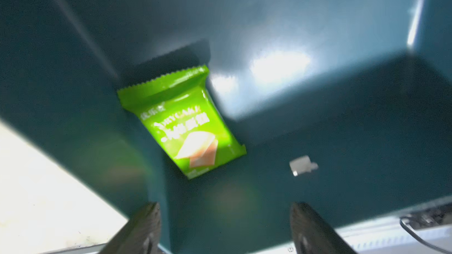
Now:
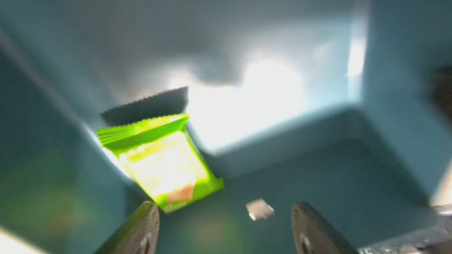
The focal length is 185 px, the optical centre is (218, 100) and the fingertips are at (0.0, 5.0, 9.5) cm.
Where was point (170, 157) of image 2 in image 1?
[190, 118]
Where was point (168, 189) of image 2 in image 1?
[190, 153]
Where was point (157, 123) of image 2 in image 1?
[176, 79]
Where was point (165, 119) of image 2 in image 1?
[183, 74]
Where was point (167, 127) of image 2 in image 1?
[186, 83]
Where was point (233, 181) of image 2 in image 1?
[256, 147]
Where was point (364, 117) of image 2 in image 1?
[423, 65]
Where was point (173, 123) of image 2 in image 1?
[192, 79]
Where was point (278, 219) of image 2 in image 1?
[321, 177]
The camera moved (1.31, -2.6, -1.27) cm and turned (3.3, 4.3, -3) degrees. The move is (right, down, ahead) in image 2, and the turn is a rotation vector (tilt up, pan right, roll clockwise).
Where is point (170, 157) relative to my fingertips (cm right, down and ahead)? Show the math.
Match in image 1: (190, 118)
Lens distortion: small
Corrected for the turn = (190, 118) rotated by (-3.3, -4.3, 3) degrees = (174, 127)
Disparity in y = 127 − 157 = -30 px
Pixels from centre = 127 − 100 = 27 px
Depth = (focal length × move down − pixels from centre × move ahead) ÷ disparity = (185 × (-2.6) − 27 × (-1.27)) ÷ (-30) = (-481 − (-34.29)) ÷ (-30) = -446.71 ÷ (-30) = 14.9 cm
Right of the camera ≈ -3.9 cm
Down from the camera ≈ 4.3 cm
From the fingertips = (right, down, depth) − fingertips = (-3.9, 4.3, 14.9) − (0.0, 5.0, 9.5) = (-3.9, -0.7, 5.4) cm
Between the fingers? no
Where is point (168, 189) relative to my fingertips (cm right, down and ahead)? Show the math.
Match in image 1: (190, 153)
Lens distortion: small, but non-square pixels can throw off triangulation
Estimated depth ≈ 15.6 cm
Right of the camera ≈ -4.2 cm
Down from the camera ≈ 7.0 cm
From the fingertips = (right, down, depth) − fingertips = (-4.2, 7.0, 15.6) − (0.0, 5.0, 9.5) = (-4.2, 2.0, 6.1) cm
Between the fingers? no
